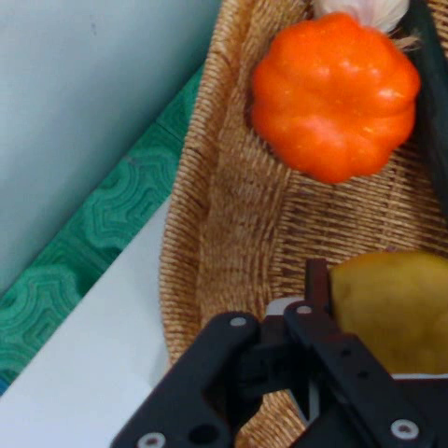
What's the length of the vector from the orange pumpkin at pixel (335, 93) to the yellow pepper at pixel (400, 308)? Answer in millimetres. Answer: Looks like 143 millimetres.
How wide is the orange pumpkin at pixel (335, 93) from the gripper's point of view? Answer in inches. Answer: That'd be about 3.3 inches.
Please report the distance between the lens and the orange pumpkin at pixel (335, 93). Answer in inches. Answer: Looks like 10.9 inches.
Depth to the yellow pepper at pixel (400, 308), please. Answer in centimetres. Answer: 16.5 centimetres from the camera.
